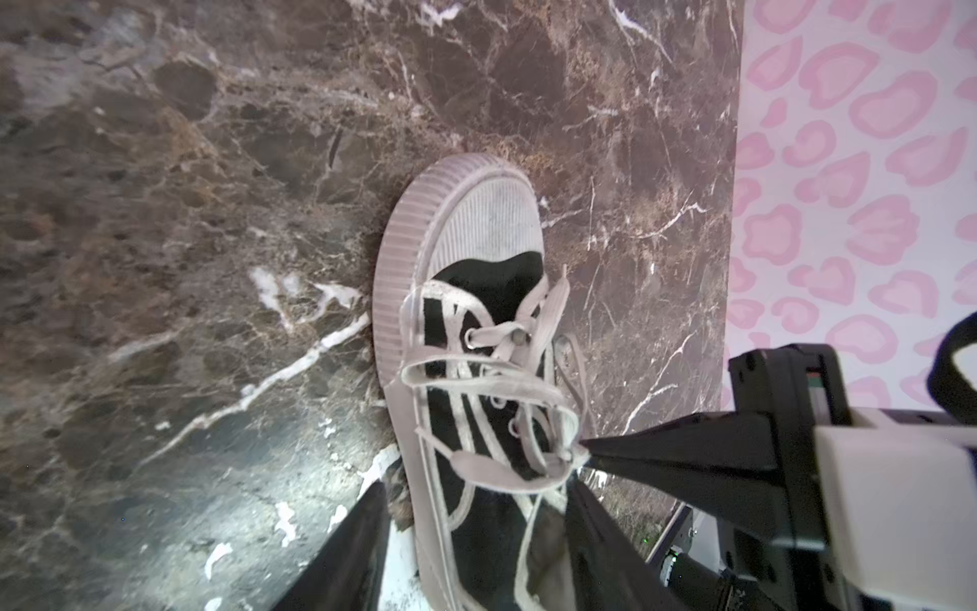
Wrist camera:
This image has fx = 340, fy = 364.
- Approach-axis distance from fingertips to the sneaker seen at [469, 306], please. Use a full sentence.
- The axial distance from the jaws to the sneaker seen at [469, 306] is 0.078 meters.
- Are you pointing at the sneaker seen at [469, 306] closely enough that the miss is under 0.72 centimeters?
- nope
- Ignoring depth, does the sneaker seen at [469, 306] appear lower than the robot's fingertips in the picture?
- Nope.
